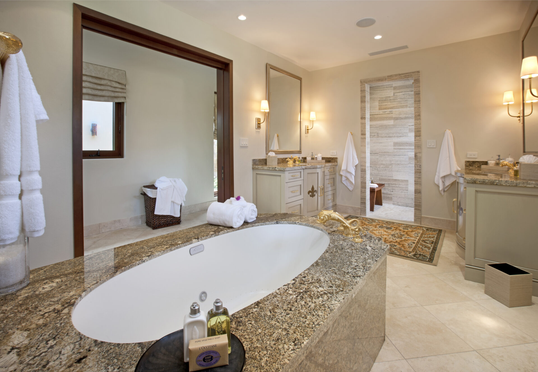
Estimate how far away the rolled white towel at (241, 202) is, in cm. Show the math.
Opposite edges: (231, 197), (255, 219)
Actual size ≈ 22.8 cm
Size in the image = sqrt((255 - 231)^2 + (219 - 197)^2) = 33 px
Focal length ≈ 270 px
Distance from the camera = focal length * actual size / size in the image = 270 * 22.8 / 33 = 186.5 cm
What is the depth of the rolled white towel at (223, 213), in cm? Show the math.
Opposite edges: (207, 211), (244, 218)
Actual size ≈ 25.0 cm
Size in the image = sqrt((244 - 207)^2 + (218 - 211)^2) = 38 px
Distance from the camera = focal length * actual size / size in the image = 270 * 25.0 / 38 = 177.6 cm
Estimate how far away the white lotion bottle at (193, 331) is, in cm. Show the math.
Opposite edges: (194, 302), (184, 361)
Actual size ≈ 15.3 cm
Size in the image = sqrt((194 - 184)^2 + (361 - 302)^2) = 60 px
Distance from the camera = focal length * actual size / size in the image = 270 * 15.3 / 60 = 68.8 cm
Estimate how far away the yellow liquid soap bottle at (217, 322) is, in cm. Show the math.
Opposite edges: (216, 298), (230, 353)
Actual size ≈ 14.1 cm
Size in the image = sqrt((230 - 216)^2 + (353 - 298)^2) = 57 px
Distance from the camera = focal length * actual size / size in the image = 270 * 14.1 / 57 = 66.8 cm
